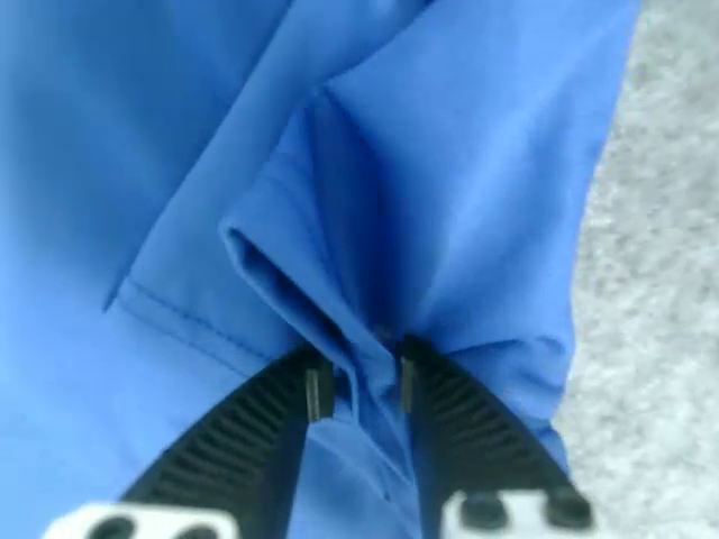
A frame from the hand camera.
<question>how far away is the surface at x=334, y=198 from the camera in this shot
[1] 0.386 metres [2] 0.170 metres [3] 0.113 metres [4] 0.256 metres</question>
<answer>[3] 0.113 metres</answer>
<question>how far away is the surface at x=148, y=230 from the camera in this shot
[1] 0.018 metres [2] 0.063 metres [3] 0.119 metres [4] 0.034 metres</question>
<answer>[3] 0.119 metres</answer>
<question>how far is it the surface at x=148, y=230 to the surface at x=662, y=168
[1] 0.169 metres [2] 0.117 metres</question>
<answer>[2] 0.117 metres</answer>
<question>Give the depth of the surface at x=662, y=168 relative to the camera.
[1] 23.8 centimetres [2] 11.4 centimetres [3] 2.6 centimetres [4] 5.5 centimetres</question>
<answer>[2] 11.4 centimetres</answer>
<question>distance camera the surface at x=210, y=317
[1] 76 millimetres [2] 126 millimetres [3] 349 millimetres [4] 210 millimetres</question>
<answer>[2] 126 millimetres</answer>
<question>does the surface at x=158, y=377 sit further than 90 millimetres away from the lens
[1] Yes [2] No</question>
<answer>[1] Yes</answer>
